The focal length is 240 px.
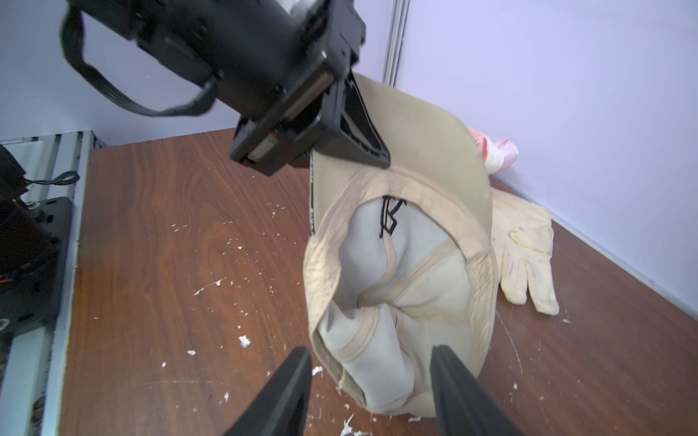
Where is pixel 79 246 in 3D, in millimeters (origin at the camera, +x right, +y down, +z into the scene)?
(-375, 34, 325)

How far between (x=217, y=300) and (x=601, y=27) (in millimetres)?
667

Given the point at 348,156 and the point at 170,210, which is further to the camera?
the point at 170,210

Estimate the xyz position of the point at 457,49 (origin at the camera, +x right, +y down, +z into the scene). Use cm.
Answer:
(22.9, -37.7, 58.0)

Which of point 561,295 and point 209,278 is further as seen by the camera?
point 561,295

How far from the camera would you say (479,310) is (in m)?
0.225

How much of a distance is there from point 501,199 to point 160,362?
23.02 inches

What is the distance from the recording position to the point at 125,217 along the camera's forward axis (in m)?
0.367

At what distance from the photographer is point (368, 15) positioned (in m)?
0.646

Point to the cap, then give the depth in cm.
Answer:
[407, 264], 23.5 cm

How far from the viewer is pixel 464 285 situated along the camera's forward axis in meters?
0.231

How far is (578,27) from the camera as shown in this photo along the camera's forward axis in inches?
15.73

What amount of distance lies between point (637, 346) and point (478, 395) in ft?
1.444

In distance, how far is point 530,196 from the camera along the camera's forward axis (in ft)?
1.747

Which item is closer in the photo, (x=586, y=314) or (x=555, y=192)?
(x=586, y=314)

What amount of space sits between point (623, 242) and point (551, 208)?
119 mm

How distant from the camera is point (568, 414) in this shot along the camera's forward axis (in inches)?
10.30

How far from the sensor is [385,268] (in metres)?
0.221
